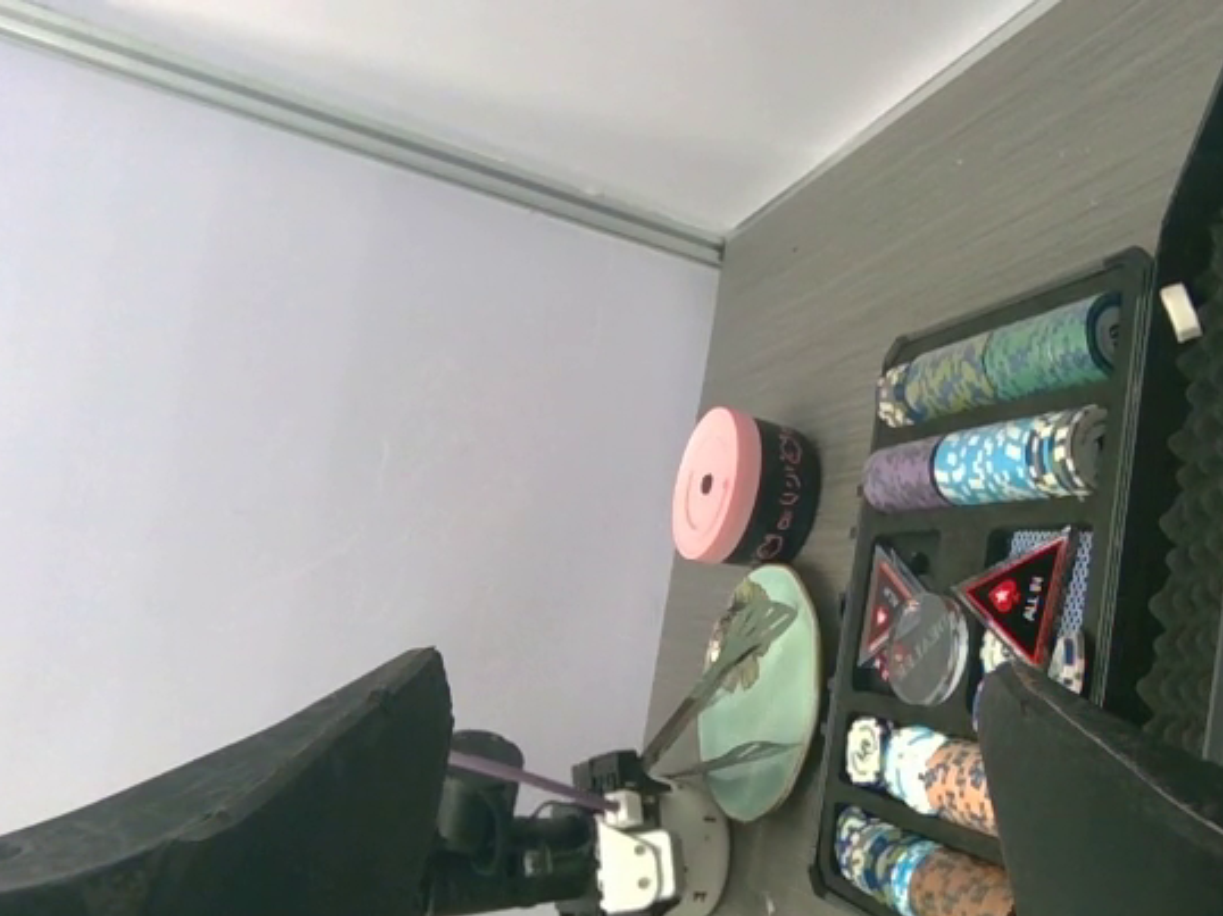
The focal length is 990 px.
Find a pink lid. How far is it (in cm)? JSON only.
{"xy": [719, 467], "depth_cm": 76.4}
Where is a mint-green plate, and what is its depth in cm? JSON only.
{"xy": [767, 703], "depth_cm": 74.4}
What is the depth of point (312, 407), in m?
0.96
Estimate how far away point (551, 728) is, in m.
1.06
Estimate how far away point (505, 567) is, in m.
1.04
